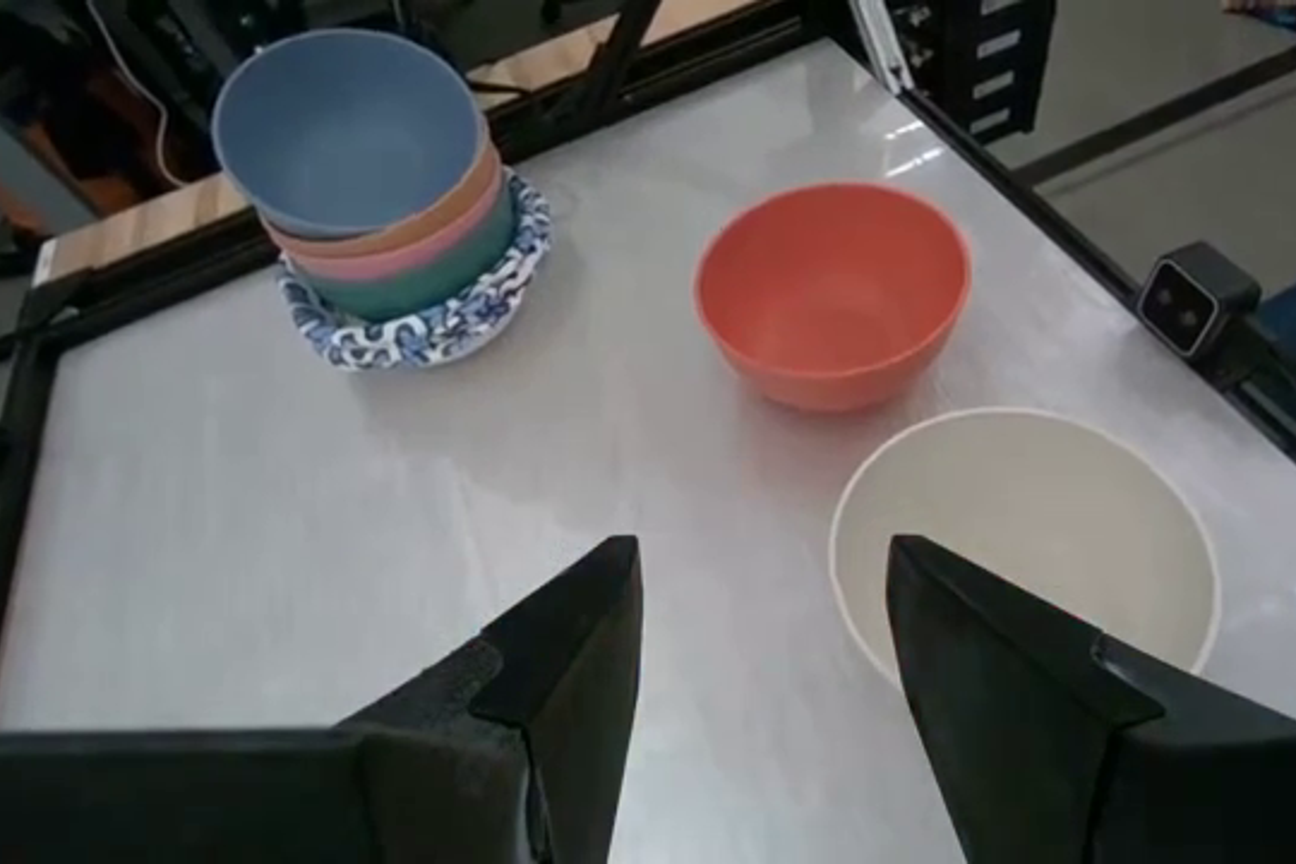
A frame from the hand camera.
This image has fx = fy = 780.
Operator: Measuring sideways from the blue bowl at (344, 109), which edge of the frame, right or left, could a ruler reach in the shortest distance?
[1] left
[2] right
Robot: [1]
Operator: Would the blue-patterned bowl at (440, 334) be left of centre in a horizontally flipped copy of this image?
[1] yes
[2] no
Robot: [2]
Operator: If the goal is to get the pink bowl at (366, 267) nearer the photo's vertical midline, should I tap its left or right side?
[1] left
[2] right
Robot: [1]
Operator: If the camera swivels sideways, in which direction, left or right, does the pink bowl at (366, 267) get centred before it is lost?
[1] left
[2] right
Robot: [1]
